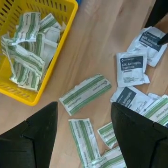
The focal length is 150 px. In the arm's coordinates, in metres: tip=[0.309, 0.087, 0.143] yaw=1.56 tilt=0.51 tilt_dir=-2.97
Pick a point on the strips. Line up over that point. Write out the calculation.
Strips: pixel (85, 92)
Where the gripper would land: (87, 109)
Offset right in the image ≈ -0.004 m
Offset up in the image ≈ 0.028 m
Image right, in the arm's axes = (cos(yaw), sin(yaw)) = (cos(1.56), sin(1.56)) = (0.011, 1.000)
Image up, in the arm's axes = (-sin(yaw), cos(yaw)) = (-1.000, 0.011)
Move = offset right × image right + offset up × image up = -0.004 × (0.011, 1.000) + 0.028 × (-1.000, 0.011) = (-0.028, -0.004) m
Goal = tip + move = (0.309, 0.087) + (-0.028, -0.004) = (0.281, 0.083) m
Distance to move = √((-0.028)² + (-0.004)²) = 0.028 m
Lined up to begin with (within 0.02 m)? 0.028 ≥ 0.02, so no
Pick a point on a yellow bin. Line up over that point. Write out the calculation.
Yellow bin: pixel (61, 42)
Where the gripper would land: (87, 109)
Offset right in the image ≈ -0.032 m
Offset up in the image ≈ 0.089 m
Image right, in the arm's axes = (cos(yaw), sin(yaw)) = (cos(1.56), sin(1.56)) = (0.011, 1.000)
Image up, in the arm's axes = (-sin(yaw), cos(yaw)) = (-1.000, 0.011)
Move = offset right × image right + offset up × image up = -0.032 × (0.011, 1.000) + 0.089 × (-1.000, 0.011) = (-0.089, -0.031) m
Goal = tip + move = (0.309, 0.087) + (-0.089, -0.031) = (0.220, 0.056) m
Distance to move = √((-0.089)² + (-0.031)²) = 0.094 m
Lined up to begin with (within 0.02 m)? 0.094 ≥ 0.02, so no
